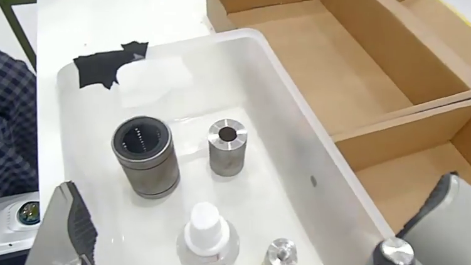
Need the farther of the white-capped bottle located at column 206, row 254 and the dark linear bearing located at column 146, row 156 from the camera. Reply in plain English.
Probably the dark linear bearing.
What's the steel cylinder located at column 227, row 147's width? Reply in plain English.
That'd be about 36 mm.
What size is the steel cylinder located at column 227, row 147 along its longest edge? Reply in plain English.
I'd guess 61 mm.
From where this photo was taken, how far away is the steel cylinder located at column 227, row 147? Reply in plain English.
Depth: 282 mm.
